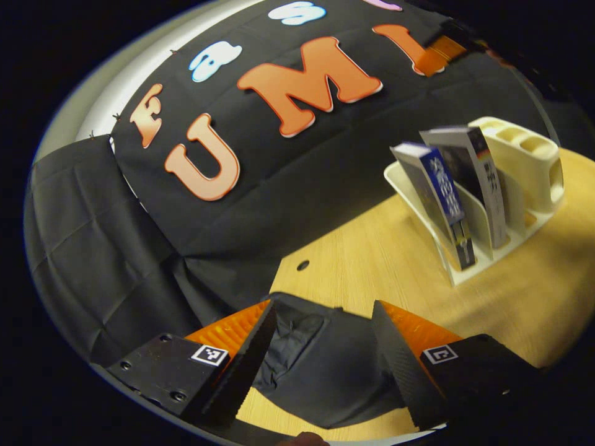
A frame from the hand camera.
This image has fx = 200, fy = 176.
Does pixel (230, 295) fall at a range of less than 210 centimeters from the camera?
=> Yes
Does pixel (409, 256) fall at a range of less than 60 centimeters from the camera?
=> Yes
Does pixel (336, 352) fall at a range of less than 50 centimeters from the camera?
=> Yes
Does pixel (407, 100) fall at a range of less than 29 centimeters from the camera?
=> No
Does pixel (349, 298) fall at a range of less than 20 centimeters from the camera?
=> No
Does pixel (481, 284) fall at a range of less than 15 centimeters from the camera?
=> No
